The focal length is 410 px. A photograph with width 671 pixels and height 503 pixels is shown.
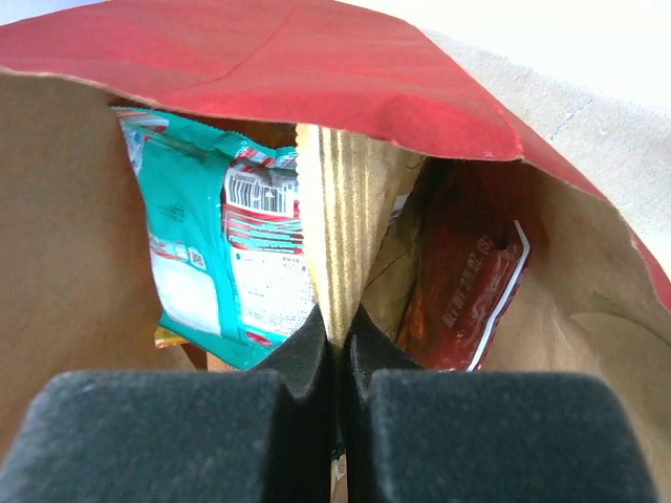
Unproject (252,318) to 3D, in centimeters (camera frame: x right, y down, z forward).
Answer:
(-5.3, 3.6, 24.4)

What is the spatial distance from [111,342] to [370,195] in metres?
0.227

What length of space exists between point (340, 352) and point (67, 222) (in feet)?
0.603

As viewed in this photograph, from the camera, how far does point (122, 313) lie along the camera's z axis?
0.258 meters

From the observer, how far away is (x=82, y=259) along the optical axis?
21.9cm

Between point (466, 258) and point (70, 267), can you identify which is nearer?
point (466, 258)

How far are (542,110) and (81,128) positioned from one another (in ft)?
0.824

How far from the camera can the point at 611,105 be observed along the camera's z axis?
226 millimetres

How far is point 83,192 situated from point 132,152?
3.3 cm

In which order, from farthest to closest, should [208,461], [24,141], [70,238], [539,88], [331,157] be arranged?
1. [539,88]
2. [70,238]
3. [24,141]
4. [331,157]
5. [208,461]

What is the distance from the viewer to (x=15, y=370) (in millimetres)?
195

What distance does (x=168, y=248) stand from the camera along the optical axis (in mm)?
245

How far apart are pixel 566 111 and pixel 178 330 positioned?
27.9 centimetres

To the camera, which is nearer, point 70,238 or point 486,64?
point 70,238

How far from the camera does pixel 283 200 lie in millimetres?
193

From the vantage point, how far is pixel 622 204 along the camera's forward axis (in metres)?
0.235

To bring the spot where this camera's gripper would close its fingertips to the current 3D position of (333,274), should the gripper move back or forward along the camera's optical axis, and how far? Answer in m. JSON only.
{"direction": "back", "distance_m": 0.051}

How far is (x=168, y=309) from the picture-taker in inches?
10.74

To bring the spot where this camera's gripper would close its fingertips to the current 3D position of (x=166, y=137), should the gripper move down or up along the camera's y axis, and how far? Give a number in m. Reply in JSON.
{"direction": "up", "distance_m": 0.078}

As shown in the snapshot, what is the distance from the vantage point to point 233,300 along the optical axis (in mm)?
240

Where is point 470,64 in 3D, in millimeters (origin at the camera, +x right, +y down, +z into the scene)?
(81, -122, 258)

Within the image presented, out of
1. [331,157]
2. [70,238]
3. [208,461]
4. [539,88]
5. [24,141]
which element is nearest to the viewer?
[208,461]

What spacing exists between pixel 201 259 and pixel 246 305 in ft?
0.121

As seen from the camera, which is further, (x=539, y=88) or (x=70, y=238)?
(x=539, y=88)

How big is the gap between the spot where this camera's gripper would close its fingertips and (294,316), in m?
0.088

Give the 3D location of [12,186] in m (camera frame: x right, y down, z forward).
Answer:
(-0.143, -0.031, 0.176)

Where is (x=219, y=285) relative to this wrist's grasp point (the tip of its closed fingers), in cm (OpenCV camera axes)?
(-7.0, 0.1, 9.0)
